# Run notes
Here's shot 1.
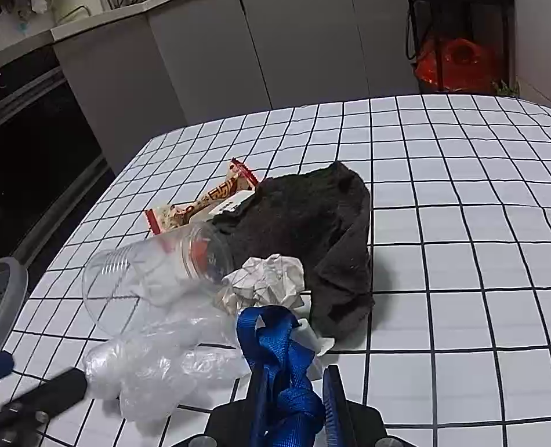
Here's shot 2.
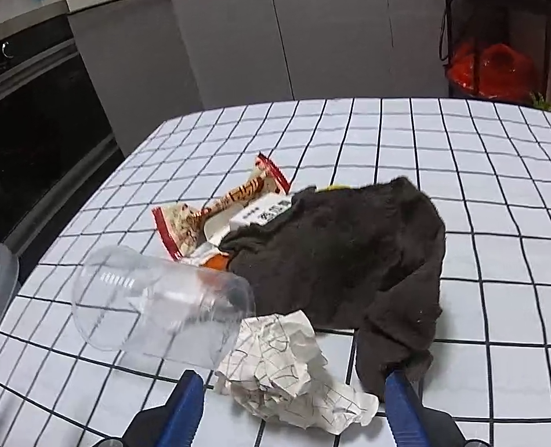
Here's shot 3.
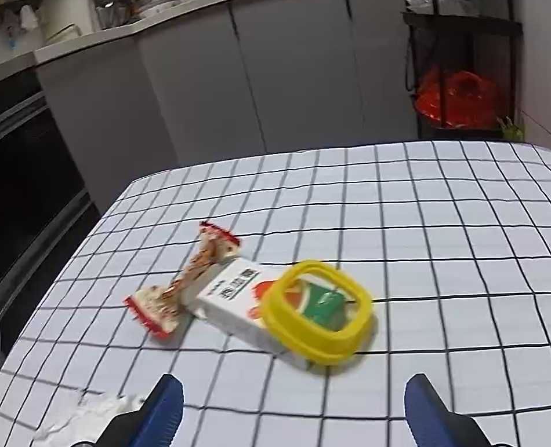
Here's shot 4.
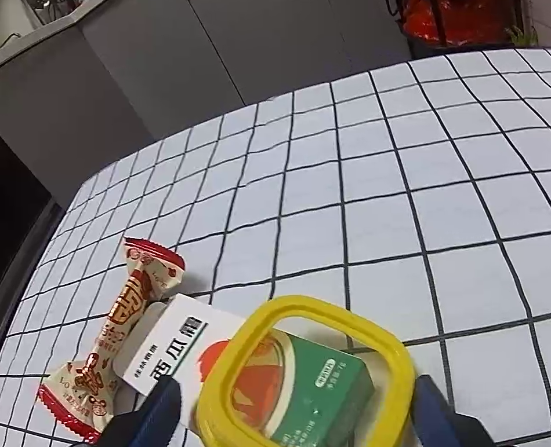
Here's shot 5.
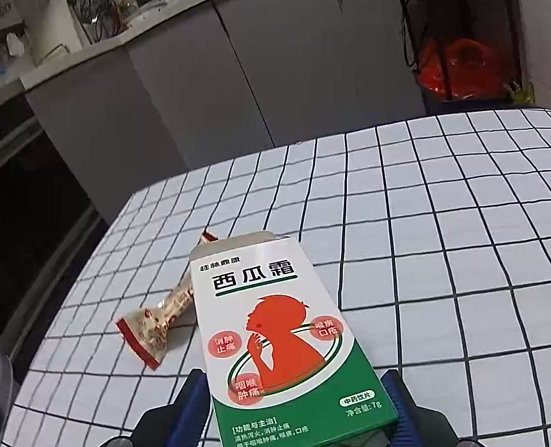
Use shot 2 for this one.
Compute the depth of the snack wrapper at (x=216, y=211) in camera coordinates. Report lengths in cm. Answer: 27.1 cm
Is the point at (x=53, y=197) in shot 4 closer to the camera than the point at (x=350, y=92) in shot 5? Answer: yes
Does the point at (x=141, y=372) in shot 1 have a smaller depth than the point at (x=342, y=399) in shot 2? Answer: no
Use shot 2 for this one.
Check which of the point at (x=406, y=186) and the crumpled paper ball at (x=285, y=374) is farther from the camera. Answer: the point at (x=406, y=186)
